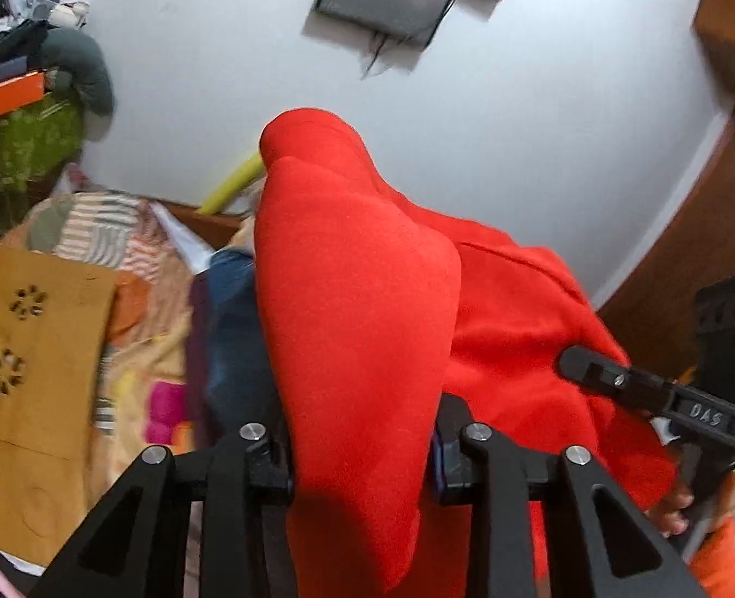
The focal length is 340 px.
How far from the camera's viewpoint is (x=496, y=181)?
1.312 meters

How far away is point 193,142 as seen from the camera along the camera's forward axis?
103.4 cm

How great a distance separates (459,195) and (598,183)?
79.6cm

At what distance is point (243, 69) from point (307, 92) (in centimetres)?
24.4

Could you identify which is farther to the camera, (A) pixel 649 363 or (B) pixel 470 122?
(A) pixel 649 363

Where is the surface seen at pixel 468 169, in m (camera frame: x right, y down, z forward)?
(0.420, -0.530, 1.264)

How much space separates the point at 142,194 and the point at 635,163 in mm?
2404

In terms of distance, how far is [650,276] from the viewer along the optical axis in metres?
1.572

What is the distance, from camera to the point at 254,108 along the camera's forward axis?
0.992 meters

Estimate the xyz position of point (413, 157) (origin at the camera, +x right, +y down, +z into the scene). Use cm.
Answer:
(18.0, -54.8, 120.6)

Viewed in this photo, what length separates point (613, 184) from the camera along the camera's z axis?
134.1 centimetres

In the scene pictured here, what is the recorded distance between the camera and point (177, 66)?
0.811 meters

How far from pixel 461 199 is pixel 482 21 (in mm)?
764

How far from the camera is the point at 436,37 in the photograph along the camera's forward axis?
0.866m

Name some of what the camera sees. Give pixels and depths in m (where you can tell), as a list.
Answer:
- patterned quilt (109, 238): 0.556 m
- large red garment (360, 282)
- brown cardboard sheet (22, 369)
- cluttered green-covered stand (22, 145)

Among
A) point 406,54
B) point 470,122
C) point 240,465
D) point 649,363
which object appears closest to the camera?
point 240,465

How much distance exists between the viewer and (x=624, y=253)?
5.647ft
